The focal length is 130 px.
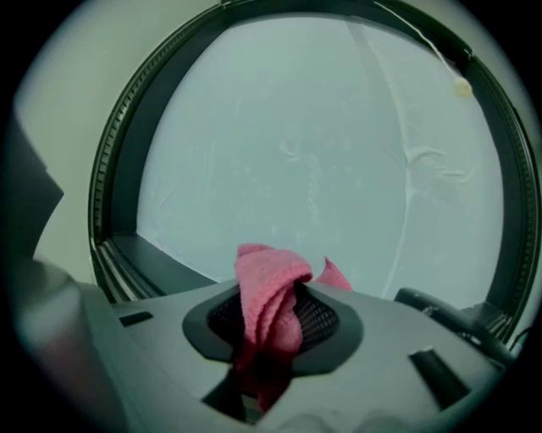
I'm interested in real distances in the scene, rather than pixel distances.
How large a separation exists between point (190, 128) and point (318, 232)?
223mm

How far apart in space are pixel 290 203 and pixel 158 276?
18.1 centimetres

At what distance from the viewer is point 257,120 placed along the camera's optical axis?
12.7 cm

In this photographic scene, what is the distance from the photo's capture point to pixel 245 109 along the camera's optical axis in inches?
5.13

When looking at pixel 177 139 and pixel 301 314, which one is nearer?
pixel 301 314

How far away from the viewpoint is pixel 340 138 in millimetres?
107

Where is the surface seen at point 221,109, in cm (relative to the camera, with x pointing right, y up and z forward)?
(-6.9, 14.3, 13.8)

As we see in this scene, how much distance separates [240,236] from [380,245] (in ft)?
0.462

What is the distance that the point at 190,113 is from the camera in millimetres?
152

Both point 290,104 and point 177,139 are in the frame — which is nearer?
point 290,104

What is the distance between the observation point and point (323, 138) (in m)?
0.111

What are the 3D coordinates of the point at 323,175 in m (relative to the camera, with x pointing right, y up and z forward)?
(0.048, 0.036, 0.112)

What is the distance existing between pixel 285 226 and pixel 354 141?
11.0 centimetres

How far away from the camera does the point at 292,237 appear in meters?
0.118

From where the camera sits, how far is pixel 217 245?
0.453 ft

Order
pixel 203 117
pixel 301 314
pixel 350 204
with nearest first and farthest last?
pixel 301 314
pixel 350 204
pixel 203 117

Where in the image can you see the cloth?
(267, 284)

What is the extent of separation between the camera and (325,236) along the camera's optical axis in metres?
0.111
